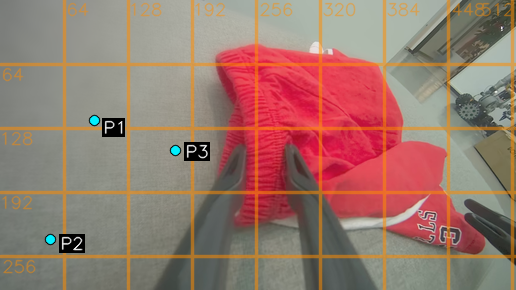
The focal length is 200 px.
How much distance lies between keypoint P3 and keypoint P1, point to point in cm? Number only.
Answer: 4.9
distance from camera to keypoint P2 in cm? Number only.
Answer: 8.3
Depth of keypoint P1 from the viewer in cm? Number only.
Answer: 11.6
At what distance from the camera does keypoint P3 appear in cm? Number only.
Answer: 12.8
